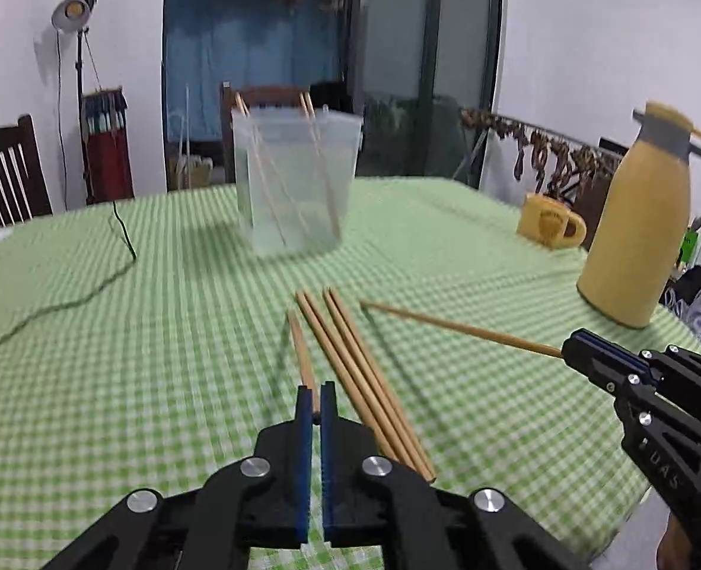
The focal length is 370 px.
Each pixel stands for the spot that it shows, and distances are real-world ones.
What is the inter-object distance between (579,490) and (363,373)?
20.4 centimetres

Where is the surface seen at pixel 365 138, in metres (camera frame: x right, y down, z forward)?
(0.115, -1.004, 2.361)

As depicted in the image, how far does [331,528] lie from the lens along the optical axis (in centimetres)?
6.3

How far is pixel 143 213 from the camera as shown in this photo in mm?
561

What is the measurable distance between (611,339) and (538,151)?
1795mm

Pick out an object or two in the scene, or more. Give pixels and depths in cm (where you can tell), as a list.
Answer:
- stick (460, 328)
- green-checked counter (92, 380): 23.9 cm

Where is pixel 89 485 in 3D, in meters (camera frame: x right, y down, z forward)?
(-0.166, 0.129, 0.163)

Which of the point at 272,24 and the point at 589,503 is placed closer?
the point at 589,503

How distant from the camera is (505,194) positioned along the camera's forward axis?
285.7 cm

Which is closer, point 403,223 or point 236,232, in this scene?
point 236,232

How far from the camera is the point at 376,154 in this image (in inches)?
96.43

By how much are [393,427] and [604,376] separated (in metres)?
0.15

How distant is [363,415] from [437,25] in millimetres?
2651

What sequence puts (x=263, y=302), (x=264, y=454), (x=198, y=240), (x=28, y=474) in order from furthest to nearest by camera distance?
(x=198, y=240), (x=263, y=302), (x=28, y=474), (x=264, y=454)

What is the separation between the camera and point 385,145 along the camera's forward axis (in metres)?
2.43

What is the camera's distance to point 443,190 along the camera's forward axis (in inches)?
32.98

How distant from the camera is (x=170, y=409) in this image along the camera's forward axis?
23.4 centimetres

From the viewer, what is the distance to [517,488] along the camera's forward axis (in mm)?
206
